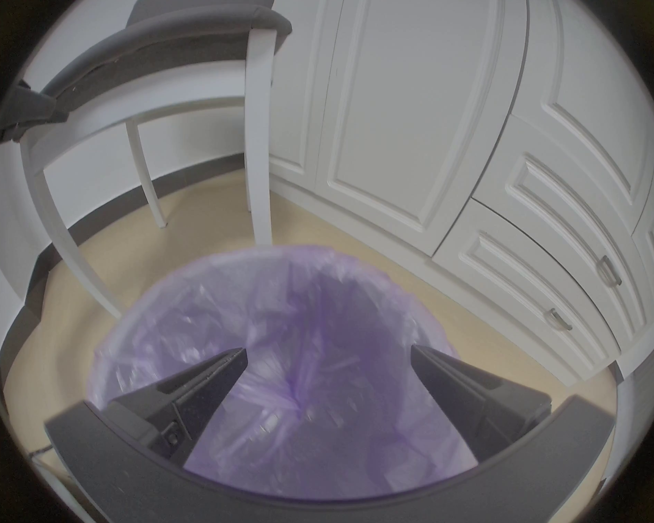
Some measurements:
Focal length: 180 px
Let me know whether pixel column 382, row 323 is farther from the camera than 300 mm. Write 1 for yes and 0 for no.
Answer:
0
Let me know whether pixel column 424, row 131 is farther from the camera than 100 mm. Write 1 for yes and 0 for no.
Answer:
1
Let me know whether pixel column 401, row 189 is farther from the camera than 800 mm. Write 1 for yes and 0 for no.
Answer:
0
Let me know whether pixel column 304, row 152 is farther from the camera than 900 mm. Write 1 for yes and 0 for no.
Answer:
0
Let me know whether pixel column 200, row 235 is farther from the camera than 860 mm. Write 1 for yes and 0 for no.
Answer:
0
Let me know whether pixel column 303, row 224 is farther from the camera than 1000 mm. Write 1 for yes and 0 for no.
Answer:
0
